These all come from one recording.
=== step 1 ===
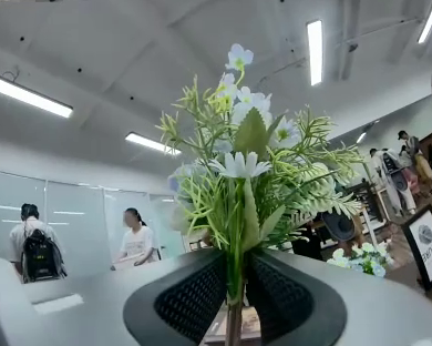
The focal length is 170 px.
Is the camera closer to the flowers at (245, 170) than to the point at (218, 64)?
Yes.

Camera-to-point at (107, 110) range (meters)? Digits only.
2.9

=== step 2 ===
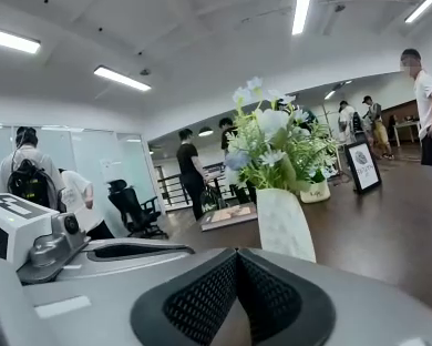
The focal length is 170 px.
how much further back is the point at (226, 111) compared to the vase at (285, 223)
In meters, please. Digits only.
3.6

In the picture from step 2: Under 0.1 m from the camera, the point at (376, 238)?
No.

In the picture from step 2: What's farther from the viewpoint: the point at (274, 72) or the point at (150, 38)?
point at (274, 72)

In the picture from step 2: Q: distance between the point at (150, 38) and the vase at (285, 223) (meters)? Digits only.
3.9

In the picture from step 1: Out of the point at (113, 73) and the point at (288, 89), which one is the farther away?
point at (288, 89)

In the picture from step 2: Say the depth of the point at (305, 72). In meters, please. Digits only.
3.1

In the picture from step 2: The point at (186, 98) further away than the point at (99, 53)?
Yes.

